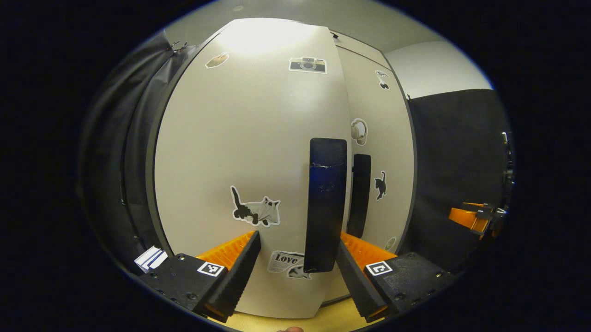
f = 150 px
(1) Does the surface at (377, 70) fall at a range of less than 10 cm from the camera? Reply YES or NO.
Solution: NO
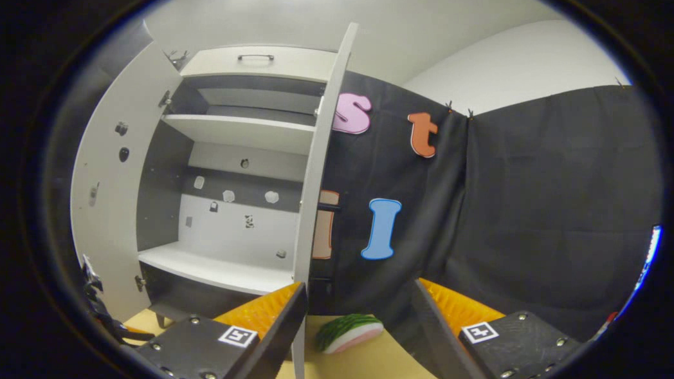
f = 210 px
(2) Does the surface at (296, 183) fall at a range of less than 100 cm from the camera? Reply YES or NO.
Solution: YES
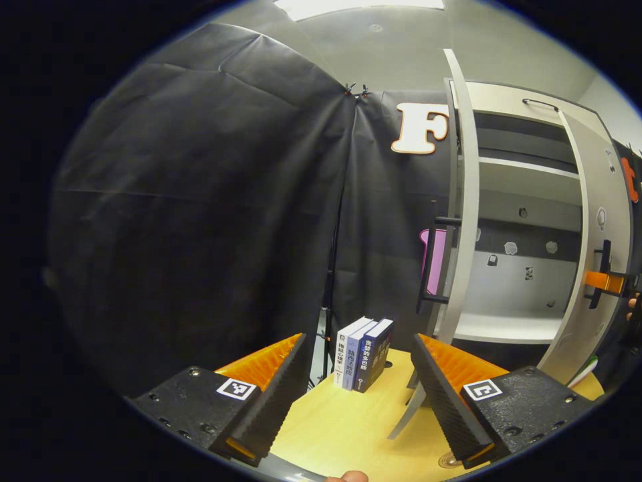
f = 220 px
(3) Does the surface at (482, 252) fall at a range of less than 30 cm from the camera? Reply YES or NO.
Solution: NO
